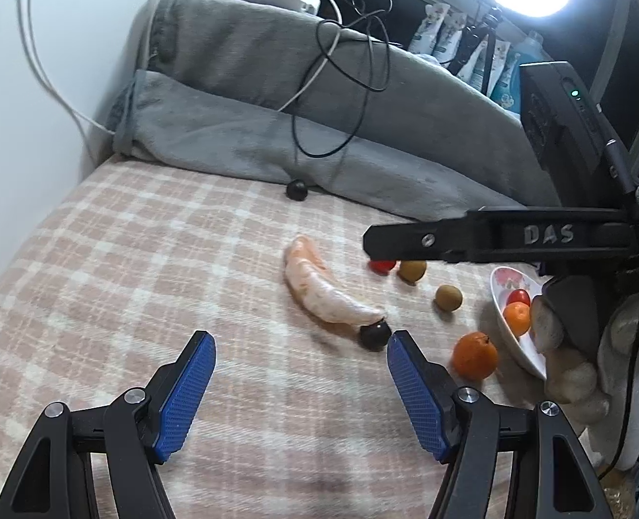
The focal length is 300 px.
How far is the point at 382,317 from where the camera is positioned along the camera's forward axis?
0.686 ft

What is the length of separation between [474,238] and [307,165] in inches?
10.55

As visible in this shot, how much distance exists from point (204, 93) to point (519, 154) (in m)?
0.460

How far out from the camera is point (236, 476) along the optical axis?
0.119 m

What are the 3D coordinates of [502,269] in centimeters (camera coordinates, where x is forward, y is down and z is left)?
(31.8, 1.3, -22.2)

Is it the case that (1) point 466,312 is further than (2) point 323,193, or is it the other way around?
(2) point 323,193

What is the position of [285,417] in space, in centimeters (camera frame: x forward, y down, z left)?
(15.4, 9.0, 1.8)

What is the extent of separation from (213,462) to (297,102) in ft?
1.202

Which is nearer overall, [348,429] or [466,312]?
[348,429]

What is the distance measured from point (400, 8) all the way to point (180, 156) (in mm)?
730

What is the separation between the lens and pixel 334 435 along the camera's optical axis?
0.507 ft

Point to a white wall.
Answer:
[13,77]

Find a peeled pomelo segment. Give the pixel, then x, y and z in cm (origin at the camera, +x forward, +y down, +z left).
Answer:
(321, 287), at (20.8, 2.0, -0.2)

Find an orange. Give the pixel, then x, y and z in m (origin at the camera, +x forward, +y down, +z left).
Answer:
(474,356), at (0.204, 0.075, -0.122)

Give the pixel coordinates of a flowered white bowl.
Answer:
(498,293)

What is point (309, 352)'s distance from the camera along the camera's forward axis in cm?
19.3

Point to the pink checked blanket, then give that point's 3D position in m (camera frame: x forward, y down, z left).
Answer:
(111,298), at (0.163, 0.026, 0.136)

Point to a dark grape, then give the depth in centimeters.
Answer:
(375, 335), 20.7 centimeters

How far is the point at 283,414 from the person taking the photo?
15.5 cm

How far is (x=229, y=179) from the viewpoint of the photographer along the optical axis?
316 mm

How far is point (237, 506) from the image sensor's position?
107mm

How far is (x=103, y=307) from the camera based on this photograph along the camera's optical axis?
15.7 cm
